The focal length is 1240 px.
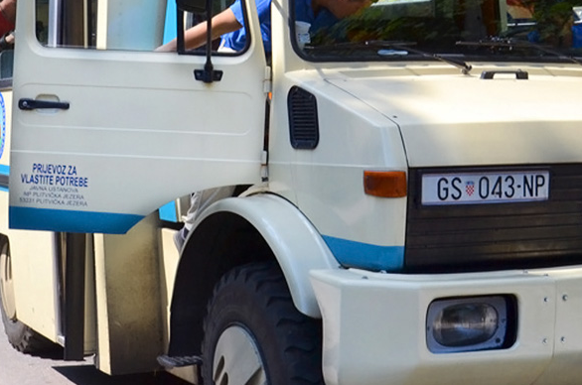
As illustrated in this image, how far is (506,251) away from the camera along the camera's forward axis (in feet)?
14.2

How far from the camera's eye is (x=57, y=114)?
4.80m

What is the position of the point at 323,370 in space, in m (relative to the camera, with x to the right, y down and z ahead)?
(0.11, 0.60, 4.20)

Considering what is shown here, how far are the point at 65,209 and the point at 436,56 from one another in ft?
5.27

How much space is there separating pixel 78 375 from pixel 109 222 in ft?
8.66

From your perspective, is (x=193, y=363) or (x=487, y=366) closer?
(x=487, y=366)

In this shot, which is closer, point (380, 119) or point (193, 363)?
point (380, 119)

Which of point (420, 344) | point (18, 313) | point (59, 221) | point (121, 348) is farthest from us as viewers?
point (18, 313)

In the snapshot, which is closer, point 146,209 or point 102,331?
point 146,209

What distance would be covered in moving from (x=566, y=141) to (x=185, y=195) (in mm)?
1533

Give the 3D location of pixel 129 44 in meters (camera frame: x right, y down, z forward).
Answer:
(-0.73, -0.67, 5.58)

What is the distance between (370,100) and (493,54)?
927 millimetres

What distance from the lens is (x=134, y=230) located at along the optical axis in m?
5.84

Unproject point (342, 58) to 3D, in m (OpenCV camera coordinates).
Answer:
(0.20, -0.53, 4.87)

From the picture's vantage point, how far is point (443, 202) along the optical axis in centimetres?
422

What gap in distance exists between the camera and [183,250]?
5.17 metres

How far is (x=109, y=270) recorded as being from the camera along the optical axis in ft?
19.0

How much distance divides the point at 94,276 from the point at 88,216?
1101 millimetres

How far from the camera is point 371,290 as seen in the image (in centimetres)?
404

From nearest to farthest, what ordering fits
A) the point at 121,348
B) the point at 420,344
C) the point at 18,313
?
the point at 420,344 → the point at 121,348 → the point at 18,313

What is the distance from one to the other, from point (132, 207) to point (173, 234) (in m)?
0.67

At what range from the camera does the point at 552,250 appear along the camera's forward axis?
4.38 meters

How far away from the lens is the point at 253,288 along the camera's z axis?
463 centimetres
